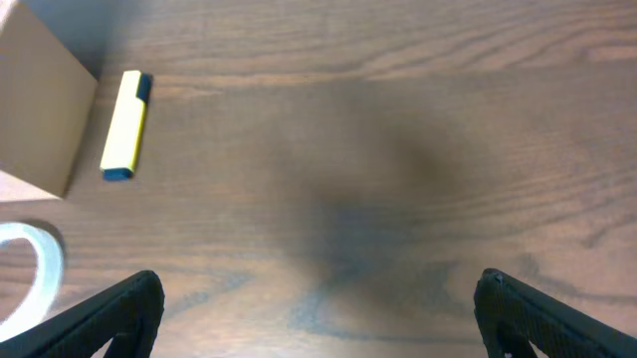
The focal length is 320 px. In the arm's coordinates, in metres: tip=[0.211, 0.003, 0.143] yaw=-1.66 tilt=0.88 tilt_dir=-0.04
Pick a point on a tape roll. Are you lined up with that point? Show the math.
Tape roll: pixel (27, 316)
Where the gripper would land if lowered vertically: (328, 318)
Gap right in the picture: about -0.230 m
Gap up in the picture: about 0.000 m
Picture right, in the arm's axes = (cos(yaw), sin(yaw)) = (cos(-1.66), sin(-1.66)) = (-0.089, -0.996)
Picture up, in the arm's axes = (-sin(yaw), cos(yaw)) = (0.996, -0.089)
Move = gap right * picture right + gap up * picture up = -0.230 * (-0.089, -0.996) + 0.000 * (0.996, -0.089) = (0.020, 0.229) m
New position = tip + move = (0.211, 0.003) + (0.020, 0.229) = (0.231, 0.232) m
Length of the move = sqrt(0.020^2 + 0.229^2) = 0.230 m
Lined up (within 0.02 m)? 0.230 >= 0.02, so no
